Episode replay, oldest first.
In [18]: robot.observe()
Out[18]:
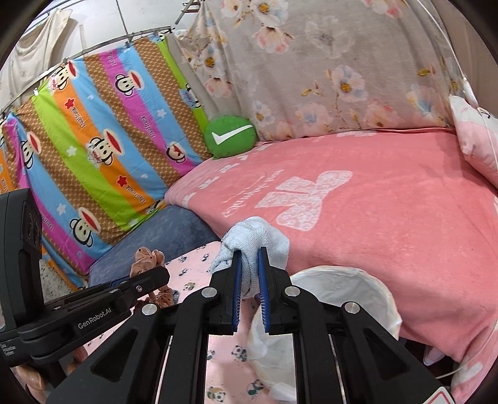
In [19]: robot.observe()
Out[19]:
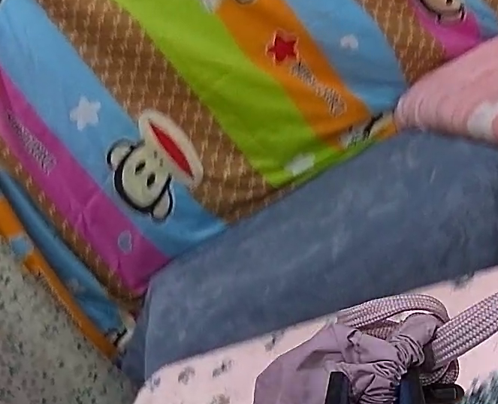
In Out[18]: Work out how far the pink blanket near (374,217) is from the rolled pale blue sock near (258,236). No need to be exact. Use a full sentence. The 3D distance between the pink blanket near (374,217) and the rolled pale blue sock near (258,236) comes to 32cm.
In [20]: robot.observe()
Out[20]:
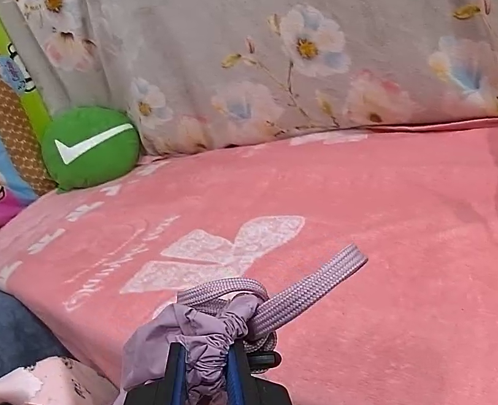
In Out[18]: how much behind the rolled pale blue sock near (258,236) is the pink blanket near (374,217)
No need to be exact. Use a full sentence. With the rolled pale blue sock near (258,236) set to zero depth, the pink blanket near (374,217) sits at 21cm.
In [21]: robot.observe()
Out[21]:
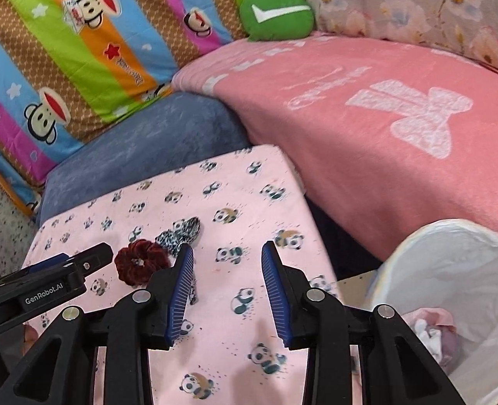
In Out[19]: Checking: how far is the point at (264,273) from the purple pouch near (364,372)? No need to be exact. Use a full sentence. The direct distance between the point at (264,273) and the purple pouch near (364,372) works out to 61cm.
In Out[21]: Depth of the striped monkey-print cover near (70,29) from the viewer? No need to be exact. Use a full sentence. Seen from the camera, the striped monkey-print cover near (70,29) lies at a depth of 49cm.
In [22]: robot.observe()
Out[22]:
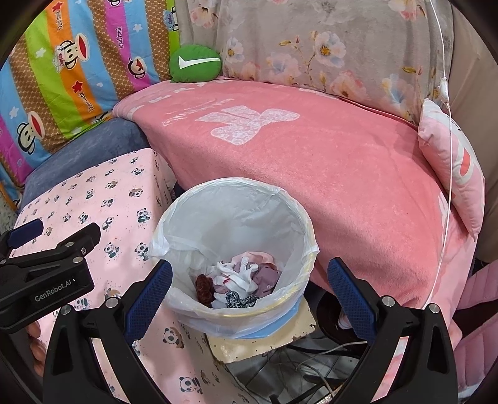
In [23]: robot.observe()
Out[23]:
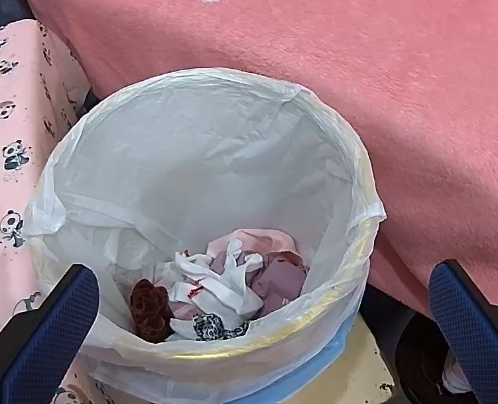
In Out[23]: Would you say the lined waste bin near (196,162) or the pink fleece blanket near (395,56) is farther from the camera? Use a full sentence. Depth comparison of the lined waste bin near (196,162) and the pink fleece blanket near (395,56): the farther is the lined waste bin.
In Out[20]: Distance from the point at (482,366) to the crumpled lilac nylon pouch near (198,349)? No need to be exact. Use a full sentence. The crumpled lilac nylon pouch near (198,349) and the point at (482,366) are 29cm apart.
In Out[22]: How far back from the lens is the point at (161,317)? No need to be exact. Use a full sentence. From the lens, the point at (161,317) is about 20cm away.
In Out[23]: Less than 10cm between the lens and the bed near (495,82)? No
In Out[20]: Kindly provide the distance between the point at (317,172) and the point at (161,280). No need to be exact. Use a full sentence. The 3D distance between the point at (317,172) and the point at (161,280) comes to 36cm.
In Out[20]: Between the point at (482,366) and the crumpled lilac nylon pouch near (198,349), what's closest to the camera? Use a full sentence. Between the point at (482,366) and the crumpled lilac nylon pouch near (198,349), the lens is nearest to the crumpled lilac nylon pouch near (198,349).
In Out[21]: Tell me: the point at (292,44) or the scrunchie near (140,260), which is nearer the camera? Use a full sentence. Between the point at (292,44) and the scrunchie near (140,260), the one that comes first in depth is the scrunchie near (140,260).
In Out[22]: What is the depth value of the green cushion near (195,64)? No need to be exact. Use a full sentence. The green cushion near (195,64) appears at a camera distance of 91cm.
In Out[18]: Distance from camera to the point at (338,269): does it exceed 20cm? Yes
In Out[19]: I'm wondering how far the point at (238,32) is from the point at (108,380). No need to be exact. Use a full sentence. Between the point at (108,380) and the point at (238,32), the distance is 74cm.
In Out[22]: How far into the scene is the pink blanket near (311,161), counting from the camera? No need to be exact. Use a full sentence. The distance between the lens and the pink blanket near (311,161) is 35cm.
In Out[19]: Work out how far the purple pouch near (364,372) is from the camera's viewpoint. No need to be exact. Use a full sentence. The distance from the camera to the purple pouch near (364,372) is 11cm.
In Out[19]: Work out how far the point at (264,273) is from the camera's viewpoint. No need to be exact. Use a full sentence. Relative to the camera, the point at (264,273) sits at a depth of 72cm.
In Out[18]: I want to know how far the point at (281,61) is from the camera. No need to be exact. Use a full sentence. The depth of the point at (281,61) is 70cm.
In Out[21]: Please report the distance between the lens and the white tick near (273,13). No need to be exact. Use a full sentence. Relative to the camera, the white tick near (273,13) sits at a depth of 83cm.
